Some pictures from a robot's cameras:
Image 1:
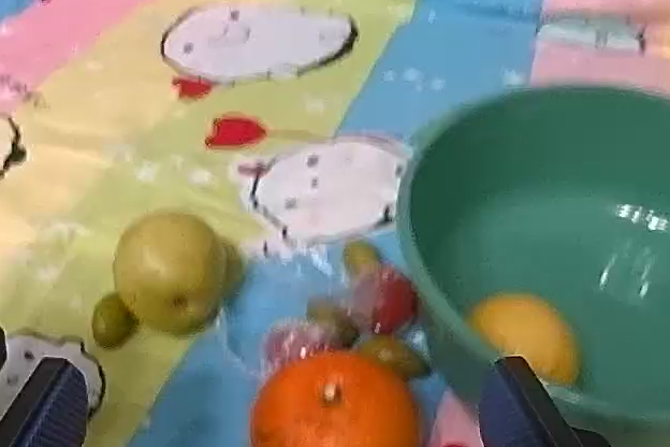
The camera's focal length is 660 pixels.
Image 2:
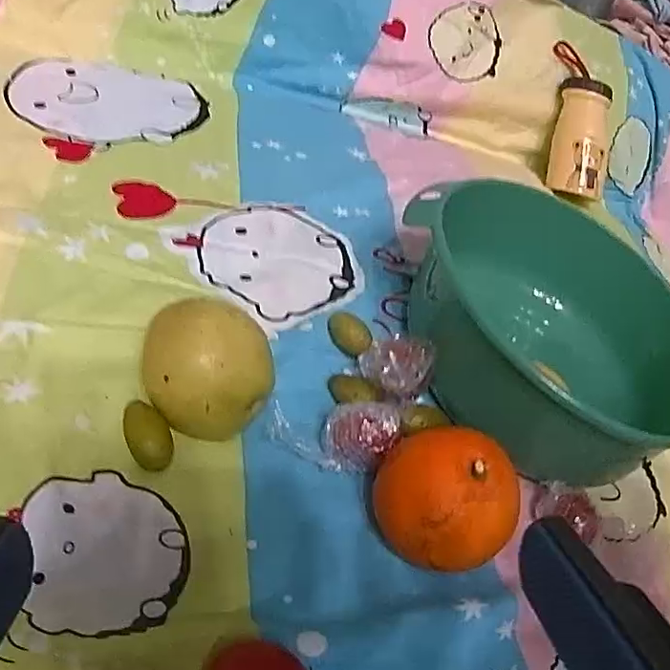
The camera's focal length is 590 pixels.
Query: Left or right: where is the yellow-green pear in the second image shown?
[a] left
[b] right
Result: a
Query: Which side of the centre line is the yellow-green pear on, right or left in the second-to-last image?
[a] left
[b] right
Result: a
